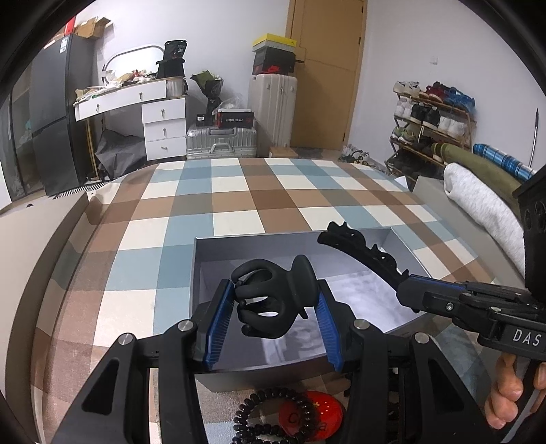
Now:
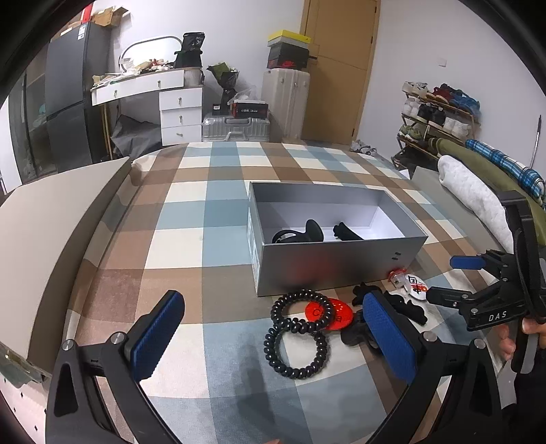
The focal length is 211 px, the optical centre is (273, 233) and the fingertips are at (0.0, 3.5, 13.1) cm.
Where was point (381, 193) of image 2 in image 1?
[387, 231]
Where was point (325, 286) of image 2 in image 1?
[309, 374]
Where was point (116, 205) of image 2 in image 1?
[68, 255]
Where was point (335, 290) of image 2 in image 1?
[322, 378]
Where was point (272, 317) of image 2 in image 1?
[235, 426]
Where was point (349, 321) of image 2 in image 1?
[337, 426]
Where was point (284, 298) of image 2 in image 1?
[252, 400]
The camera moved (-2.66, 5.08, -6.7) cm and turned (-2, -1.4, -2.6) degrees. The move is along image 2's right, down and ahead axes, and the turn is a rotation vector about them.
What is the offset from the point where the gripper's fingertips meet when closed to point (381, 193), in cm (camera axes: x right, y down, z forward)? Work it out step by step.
In image 1: (387, 231)
Lens distortion: too large to triangulate
Estimated depth ≈ 25.5 cm
Right of the camera ≈ 14.7 cm
Down from the camera ≈ -5.5 cm
From the fingertips = (right, down, depth) - fingertips = (14.7, -5.5, 25.5) - (0.0, 3.5, 13.1) = (14.7, -9.0, 12.4) cm
Between the fingers? no
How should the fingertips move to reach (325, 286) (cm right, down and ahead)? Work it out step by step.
In image 1: (309, 374)
Lens distortion: too large to triangulate
Estimated depth ≈ 19.6 cm
Right of the camera ≈ 5.1 cm
Down from the camera ≈ 5.1 cm
From the fingertips = (right, down, depth) - fingertips = (5.1, 5.1, 19.6) - (0.0, 3.5, 13.1) = (5.1, 1.6, 6.5) cm
Between the fingers? no
